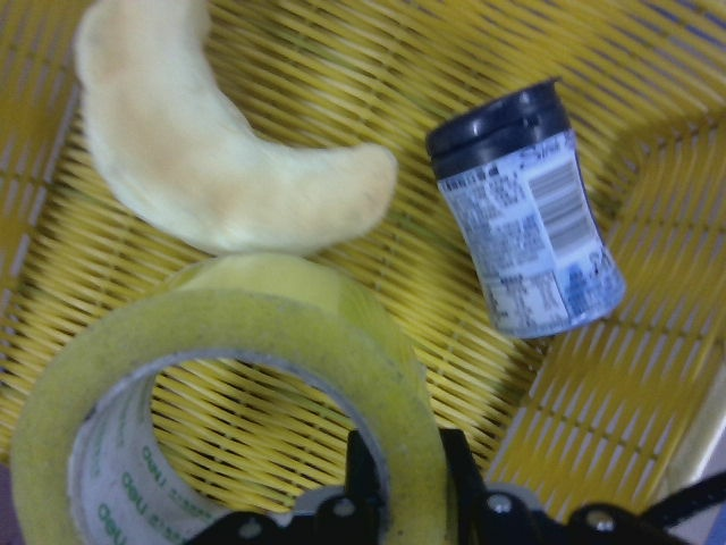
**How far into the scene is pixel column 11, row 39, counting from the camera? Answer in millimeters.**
That's 176 mm.

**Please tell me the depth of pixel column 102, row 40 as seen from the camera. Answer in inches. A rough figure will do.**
6 in from the camera.

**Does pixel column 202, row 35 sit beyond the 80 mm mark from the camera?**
Yep

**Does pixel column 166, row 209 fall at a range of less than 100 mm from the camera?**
Nope

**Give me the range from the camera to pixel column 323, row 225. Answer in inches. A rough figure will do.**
7 in.

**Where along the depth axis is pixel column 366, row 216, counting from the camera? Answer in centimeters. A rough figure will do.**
That's 19 cm.

